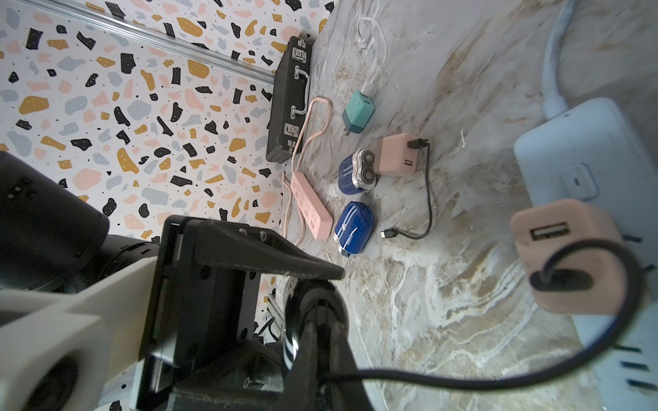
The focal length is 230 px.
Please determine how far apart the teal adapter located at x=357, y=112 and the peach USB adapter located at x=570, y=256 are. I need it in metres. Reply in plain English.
The vector from the teal adapter located at x=357, y=112 to the peach USB adapter located at x=570, y=256 has a length of 0.29 m.

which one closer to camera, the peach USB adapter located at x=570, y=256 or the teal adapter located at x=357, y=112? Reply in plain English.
Of the teal adapter located at x=357, y=112 and the peach USB adapter located at x=570, y=256, the one nearer the lens is the peach USB adapter.

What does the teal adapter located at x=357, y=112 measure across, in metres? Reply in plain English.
Measured across, the teal adapter located at x=357, y=112 comes to 0.04 m.

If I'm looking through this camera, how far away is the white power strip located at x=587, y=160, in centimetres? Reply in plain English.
The camera is separated from the white power strip located at x=587, y=160 by 12 cm.

